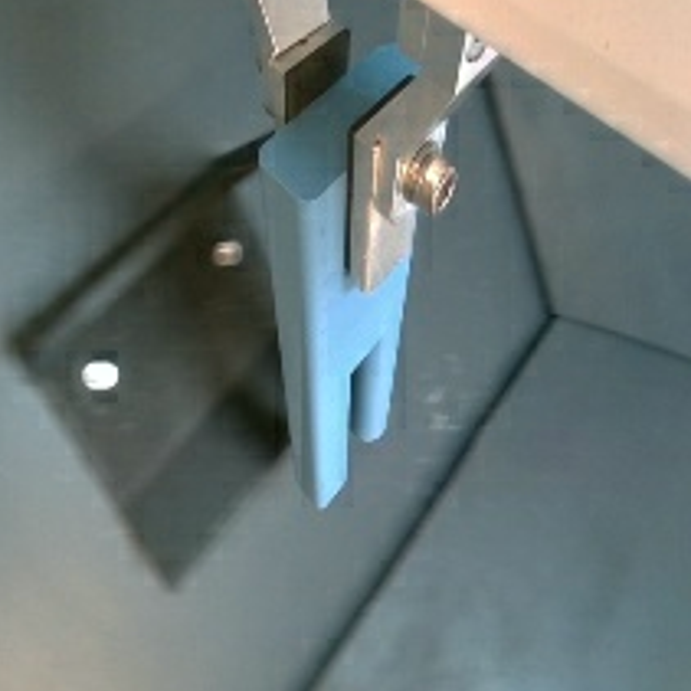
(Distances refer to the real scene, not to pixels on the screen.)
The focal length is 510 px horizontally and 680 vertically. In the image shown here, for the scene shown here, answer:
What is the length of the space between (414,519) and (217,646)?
0.149 metres

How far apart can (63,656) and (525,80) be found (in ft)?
1.271

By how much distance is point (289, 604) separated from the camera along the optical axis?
0.307m

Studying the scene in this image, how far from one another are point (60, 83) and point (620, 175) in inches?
14.58

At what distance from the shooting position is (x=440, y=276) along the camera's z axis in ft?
1.194

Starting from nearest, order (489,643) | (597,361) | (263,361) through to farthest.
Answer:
(263,361), (489,643), (597,361)

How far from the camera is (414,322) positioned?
1.155ft

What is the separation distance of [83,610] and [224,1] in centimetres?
23.8

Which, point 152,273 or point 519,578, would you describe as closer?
point 152,273

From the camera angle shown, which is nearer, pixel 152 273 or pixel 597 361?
pixel 152 273

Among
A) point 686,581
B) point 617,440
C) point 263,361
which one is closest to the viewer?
point 263,361

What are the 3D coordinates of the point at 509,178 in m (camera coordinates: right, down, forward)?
(0.127, -0.098, 0.401)

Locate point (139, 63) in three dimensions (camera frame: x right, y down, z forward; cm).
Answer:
(-9.8, -10.1, 23.4)

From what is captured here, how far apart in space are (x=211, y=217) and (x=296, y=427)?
0.331ft

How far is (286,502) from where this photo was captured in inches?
11.86

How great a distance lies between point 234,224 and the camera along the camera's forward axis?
0.262 metres

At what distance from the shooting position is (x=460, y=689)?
321 millimetres

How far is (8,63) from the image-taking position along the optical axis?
20.3 cm

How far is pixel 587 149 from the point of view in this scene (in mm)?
380

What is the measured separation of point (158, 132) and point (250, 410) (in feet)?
0.371

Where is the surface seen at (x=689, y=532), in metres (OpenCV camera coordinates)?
(0.245, 0.100, 0.379)

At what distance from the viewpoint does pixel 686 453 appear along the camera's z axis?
0.402 meters

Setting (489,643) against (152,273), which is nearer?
(152,273)
